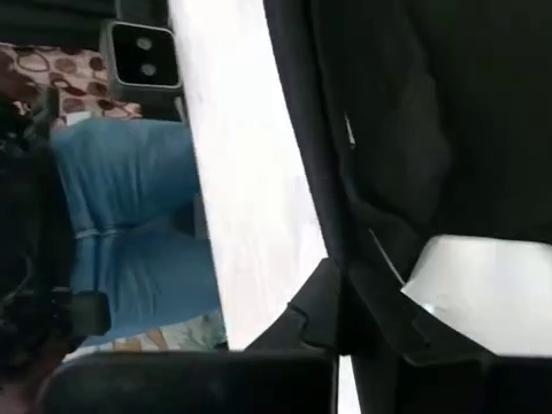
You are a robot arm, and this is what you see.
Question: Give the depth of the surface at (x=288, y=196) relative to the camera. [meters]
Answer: 0.197

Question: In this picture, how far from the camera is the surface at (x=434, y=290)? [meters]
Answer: 0.134

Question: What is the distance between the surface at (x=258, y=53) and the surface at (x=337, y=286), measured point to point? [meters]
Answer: 0.157

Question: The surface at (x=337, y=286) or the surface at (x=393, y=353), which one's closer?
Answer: surface at (x=393, y=353)

